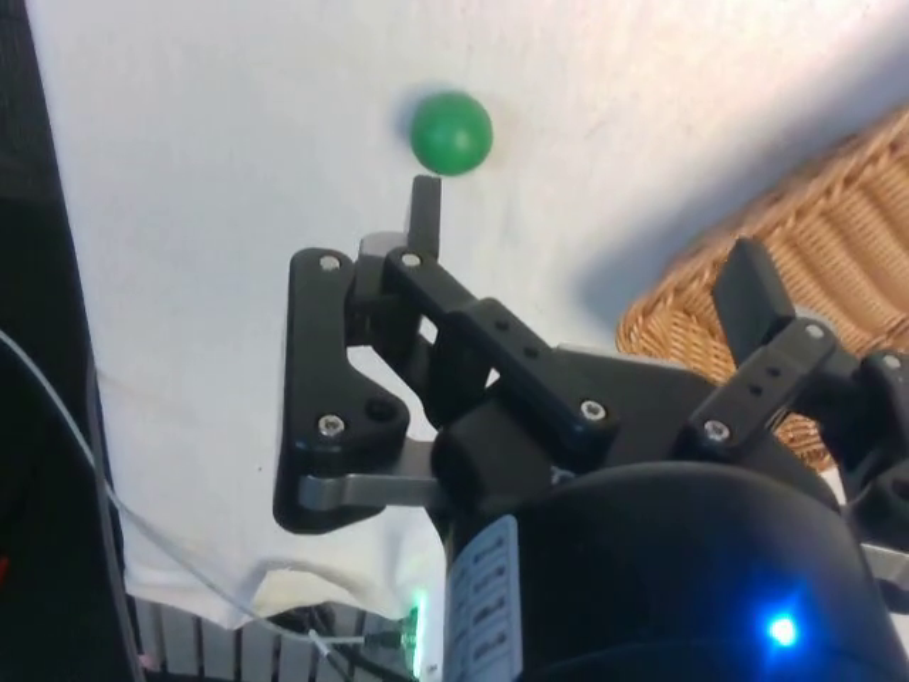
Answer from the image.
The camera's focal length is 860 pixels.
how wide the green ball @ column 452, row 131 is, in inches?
1.7 in

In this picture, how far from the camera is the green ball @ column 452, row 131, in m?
0.446 m

